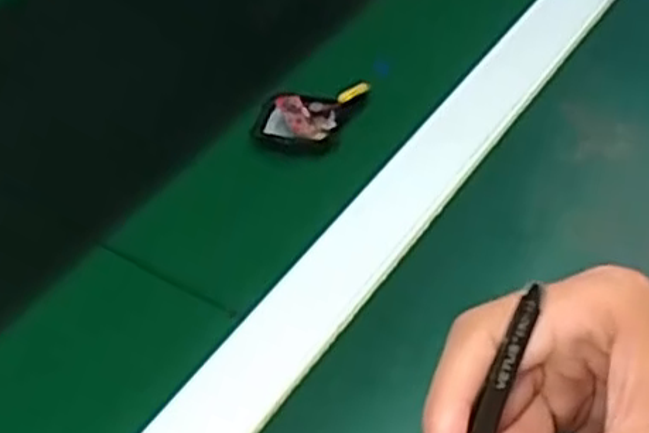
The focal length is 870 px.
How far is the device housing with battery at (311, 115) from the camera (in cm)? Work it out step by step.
Opposite edges: (254, 138), (370, 85)
Real size ≈ 6.9 cm
Size in pixels = √((370 - 254)² + (138 - 85)²) = 128 px
Depth = focal length · real size / size in pixels = 870 · 6.9 / 128 = 46.9 cm
